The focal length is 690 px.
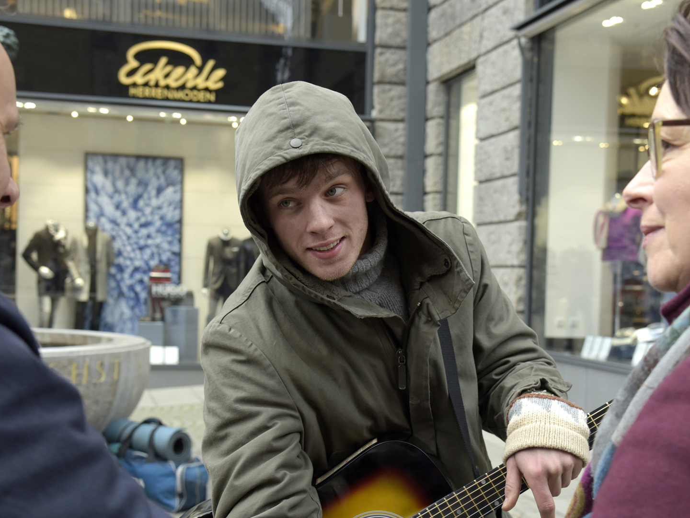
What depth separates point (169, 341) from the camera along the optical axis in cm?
883

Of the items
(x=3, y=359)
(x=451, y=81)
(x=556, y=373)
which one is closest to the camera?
(x=3, y=359)

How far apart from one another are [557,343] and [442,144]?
9.44ft

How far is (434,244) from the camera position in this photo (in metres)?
1.90

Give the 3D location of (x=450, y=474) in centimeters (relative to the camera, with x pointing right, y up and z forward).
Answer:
(28, -57, 185)

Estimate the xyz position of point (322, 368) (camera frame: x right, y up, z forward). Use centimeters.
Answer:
(-6, -28, 177)

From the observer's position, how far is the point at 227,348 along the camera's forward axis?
1.74 meters

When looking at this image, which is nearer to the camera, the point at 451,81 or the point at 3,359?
the point at 3,359

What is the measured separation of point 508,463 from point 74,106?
7.68 m

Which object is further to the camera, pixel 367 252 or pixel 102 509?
pixel 367 252

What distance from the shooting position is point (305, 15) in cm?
840

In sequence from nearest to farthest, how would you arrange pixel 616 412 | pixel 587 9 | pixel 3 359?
1. pixel 3 359
2. pixel 616 412
3. pixel 587 9

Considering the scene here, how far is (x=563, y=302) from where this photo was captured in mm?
6298

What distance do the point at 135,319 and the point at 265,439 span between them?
7852mm

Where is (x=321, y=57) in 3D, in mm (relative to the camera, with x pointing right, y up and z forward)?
(-284, 2417, 8322)

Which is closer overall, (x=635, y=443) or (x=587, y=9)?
(x=635, y=443)

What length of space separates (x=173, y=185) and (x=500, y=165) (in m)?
4.56

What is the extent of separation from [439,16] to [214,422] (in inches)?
284

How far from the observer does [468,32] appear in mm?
7302

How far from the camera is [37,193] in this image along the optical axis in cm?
881

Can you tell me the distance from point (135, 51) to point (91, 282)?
294 cm

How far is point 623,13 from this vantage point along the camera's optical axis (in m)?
5.57

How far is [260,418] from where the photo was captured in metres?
1.63
